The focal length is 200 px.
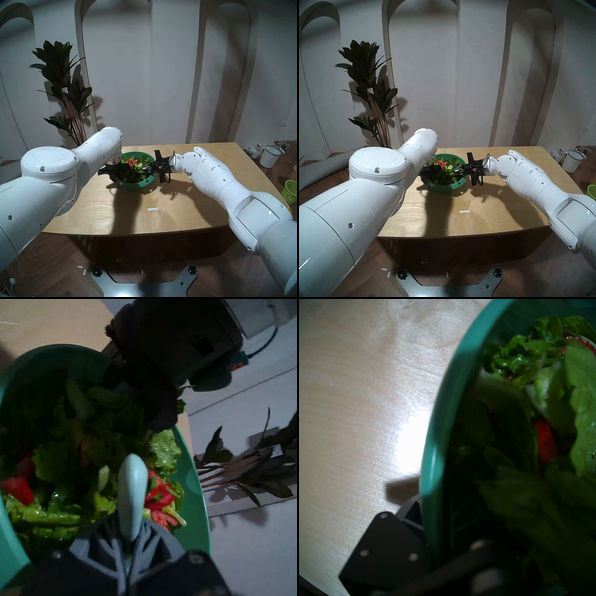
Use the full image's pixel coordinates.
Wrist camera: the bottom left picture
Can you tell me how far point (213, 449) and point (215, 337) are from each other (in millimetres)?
1279

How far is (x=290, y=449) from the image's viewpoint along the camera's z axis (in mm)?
1198

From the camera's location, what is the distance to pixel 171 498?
0.21 meters

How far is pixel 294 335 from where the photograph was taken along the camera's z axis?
190.3cm

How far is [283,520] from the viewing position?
1260 millimetres

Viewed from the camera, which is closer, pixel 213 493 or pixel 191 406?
pixel 213 493

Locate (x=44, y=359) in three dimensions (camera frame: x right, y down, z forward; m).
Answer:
(-0.067, -0.059, 0.121)

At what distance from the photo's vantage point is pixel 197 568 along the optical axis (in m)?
0.07

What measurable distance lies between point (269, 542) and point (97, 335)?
4.908 ft

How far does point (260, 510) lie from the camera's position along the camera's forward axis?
4.566 feet

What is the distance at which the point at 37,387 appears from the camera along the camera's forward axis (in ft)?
0.44

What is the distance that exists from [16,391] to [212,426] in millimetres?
2157

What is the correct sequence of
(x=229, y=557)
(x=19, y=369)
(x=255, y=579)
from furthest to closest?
(x=229, y=557), (x=255, y=579), (x=19, y=369)

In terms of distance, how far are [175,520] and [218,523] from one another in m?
1.47

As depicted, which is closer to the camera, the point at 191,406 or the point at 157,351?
the point at 157,351

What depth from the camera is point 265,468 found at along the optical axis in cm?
125.4

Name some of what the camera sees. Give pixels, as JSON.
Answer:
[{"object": "pale mint spoon", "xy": [131, 484]}]

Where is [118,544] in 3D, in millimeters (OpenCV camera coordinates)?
(-13, 43, 84)
